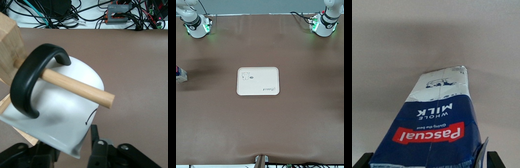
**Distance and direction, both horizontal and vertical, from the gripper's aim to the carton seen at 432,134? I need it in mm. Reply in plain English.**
Approximately 3 mm right and 26 mm up.

